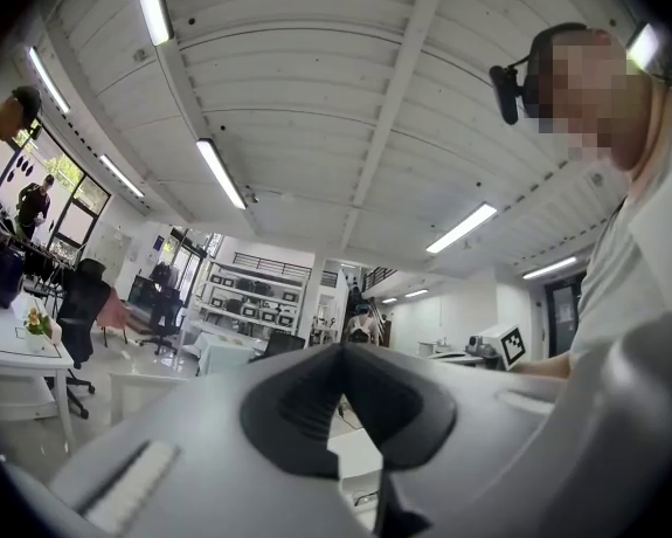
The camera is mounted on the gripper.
the spot at column 415, row 201 range from camera = 7 feet.
farther of the spot at column 296, row 292 and the spot at column 326, row 145 = The spot at column 296, row 292.
the spot at column 401, row 116 or the spot at column 305, row 219 farther away = The spot at column 305, row 219.
lens-to-spot at column 255, row 318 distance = 10 feet.
the spot at column 296, row 292–the spot at column 415, row 201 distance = 8 feet.
